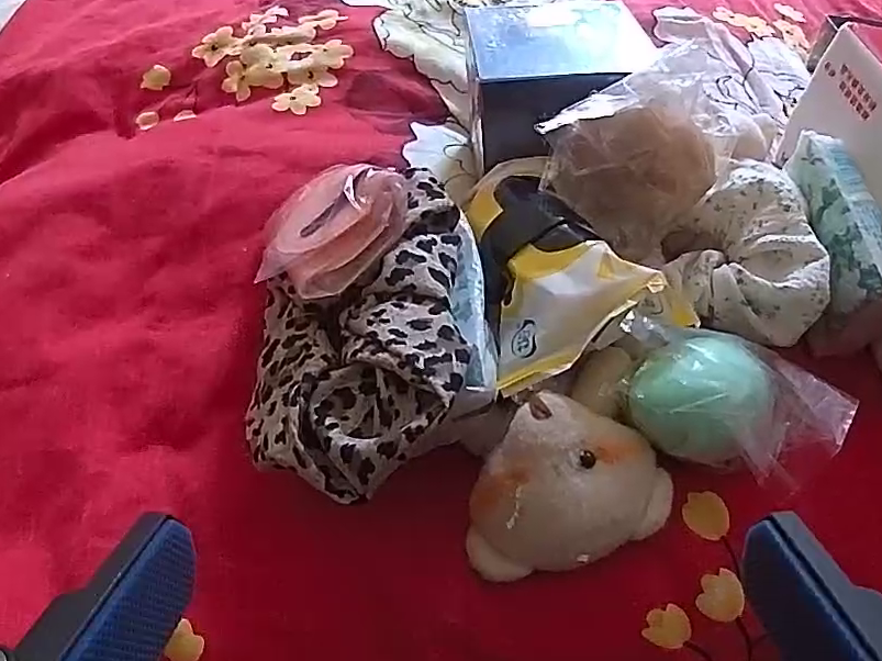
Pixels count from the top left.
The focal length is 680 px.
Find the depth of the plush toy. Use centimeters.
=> 18.0
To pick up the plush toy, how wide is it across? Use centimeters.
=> 5.0
